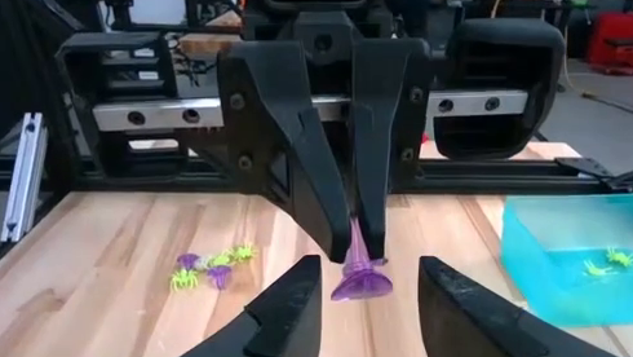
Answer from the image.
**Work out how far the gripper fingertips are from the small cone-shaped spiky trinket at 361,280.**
0.4 inches.

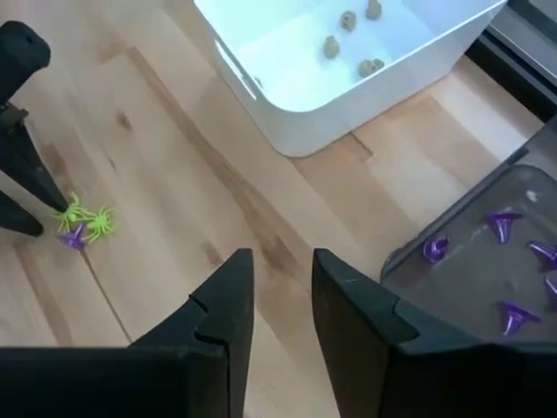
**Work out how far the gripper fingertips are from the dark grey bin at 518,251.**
9.2 inches.

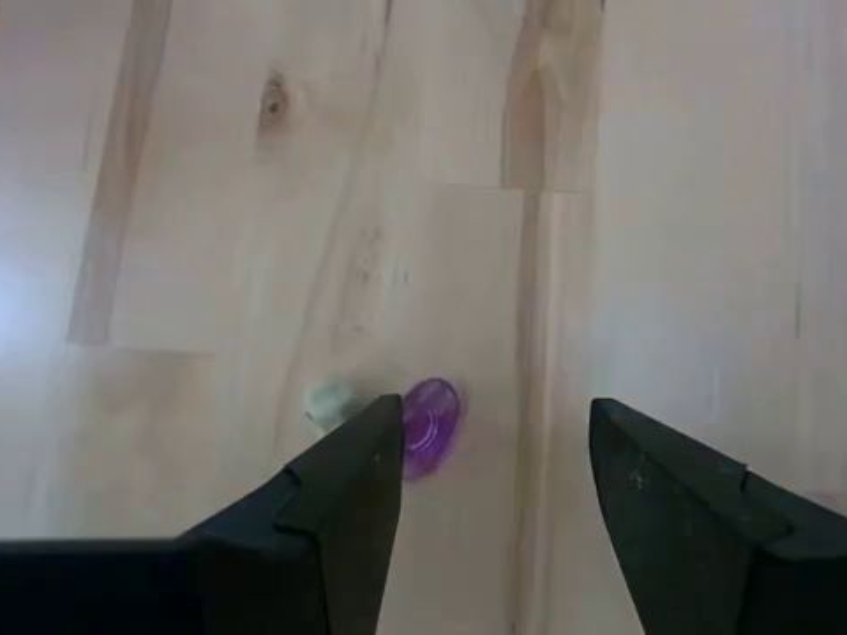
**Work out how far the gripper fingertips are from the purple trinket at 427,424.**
1.0 inches.

